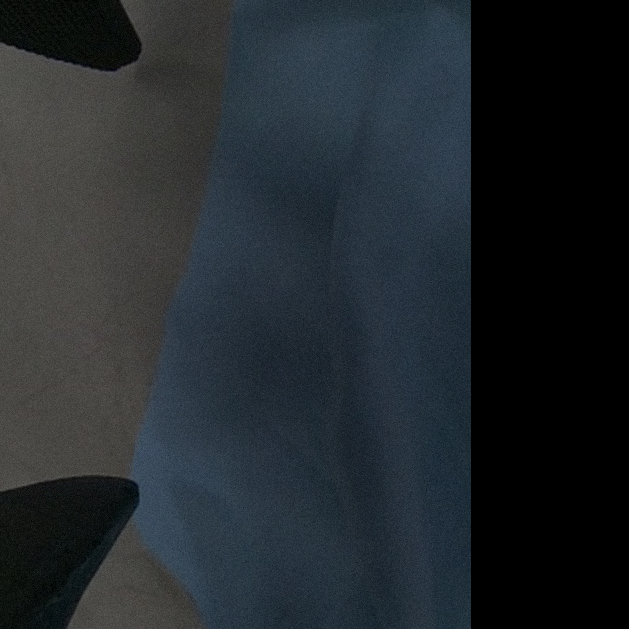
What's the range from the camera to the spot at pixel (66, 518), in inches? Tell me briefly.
Somewhere near 4.8 in.
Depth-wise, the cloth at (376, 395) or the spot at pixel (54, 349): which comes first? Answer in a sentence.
It looks like the cloth at (376, 395) is nearer.
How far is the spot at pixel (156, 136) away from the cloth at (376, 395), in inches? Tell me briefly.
Approximately 2.9 in.
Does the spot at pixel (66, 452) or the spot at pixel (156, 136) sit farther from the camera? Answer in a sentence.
The farther one is the spot at pixel (66, 452).
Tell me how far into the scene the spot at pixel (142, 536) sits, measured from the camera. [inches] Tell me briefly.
Close to 6.7 in.
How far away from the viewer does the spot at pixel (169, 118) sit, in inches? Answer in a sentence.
The spot at pixel (169, 118) sits about 5.9 in away.
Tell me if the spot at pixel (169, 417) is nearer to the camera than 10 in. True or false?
True
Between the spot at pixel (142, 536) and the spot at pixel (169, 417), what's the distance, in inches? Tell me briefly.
Estimated: 1.3 in.
